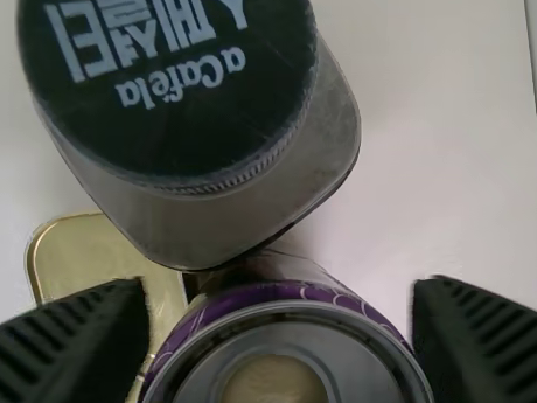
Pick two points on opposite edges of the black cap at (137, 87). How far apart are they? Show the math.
True span ~ 3.7 cm
Edge pixels: (30, 87), (311, 87)
Apparent span = 311 - 30 = 281 px
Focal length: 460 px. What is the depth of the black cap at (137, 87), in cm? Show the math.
Depth = focal length * true span / apparent span = 460 * 3.7 / 281 = 6.1 cm
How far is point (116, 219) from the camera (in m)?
0.10
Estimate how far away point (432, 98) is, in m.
0.23
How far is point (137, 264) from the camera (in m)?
0.17
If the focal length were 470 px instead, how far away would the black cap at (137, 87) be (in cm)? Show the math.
Depth = focal length * true span / apparent span = 470 * 3.7 / 281 = 6.2 cm
